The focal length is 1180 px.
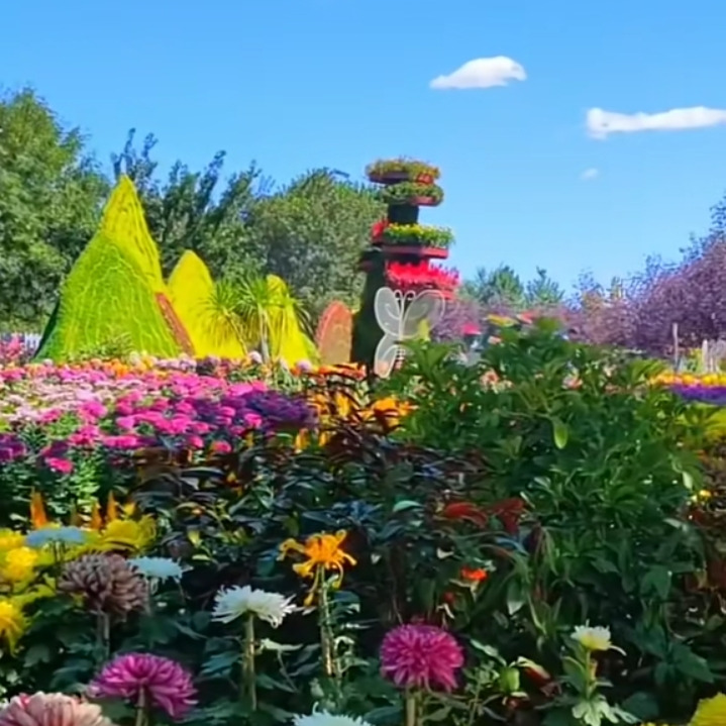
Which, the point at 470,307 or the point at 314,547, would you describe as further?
the point at 470,307

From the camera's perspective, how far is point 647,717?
209 centimetres

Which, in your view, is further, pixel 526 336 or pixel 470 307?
pixel 470 307

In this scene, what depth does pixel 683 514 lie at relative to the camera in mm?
2346

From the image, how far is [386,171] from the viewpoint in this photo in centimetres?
1641

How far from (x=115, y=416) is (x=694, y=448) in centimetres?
320

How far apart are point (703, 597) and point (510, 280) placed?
50257 millimetres

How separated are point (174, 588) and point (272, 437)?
0.77 m

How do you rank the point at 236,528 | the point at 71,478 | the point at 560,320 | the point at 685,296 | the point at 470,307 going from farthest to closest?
the point at 470,307
the point at 685,296
the point at 71,478
the point at 560,320
the point at 236,528

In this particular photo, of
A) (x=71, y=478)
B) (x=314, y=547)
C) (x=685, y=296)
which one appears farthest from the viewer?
(x=685, y=296)

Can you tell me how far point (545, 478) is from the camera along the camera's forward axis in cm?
238

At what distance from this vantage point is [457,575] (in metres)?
2.03

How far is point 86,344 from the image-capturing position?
12.1m

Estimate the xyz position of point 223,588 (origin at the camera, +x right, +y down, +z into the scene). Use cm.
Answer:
(-25, 40, 212)

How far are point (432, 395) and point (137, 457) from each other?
2.29 feet

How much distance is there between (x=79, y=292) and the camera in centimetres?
1230

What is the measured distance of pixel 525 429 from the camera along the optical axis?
8.15 feet

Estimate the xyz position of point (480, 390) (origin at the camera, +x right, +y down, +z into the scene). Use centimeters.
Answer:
(26, 6, 263)

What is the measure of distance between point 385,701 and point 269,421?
5.27ft

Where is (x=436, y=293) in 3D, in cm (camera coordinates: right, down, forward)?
(94, -89, 1513)

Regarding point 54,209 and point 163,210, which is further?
point 163,210

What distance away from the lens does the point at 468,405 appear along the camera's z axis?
2637 mm

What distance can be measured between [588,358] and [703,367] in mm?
19297
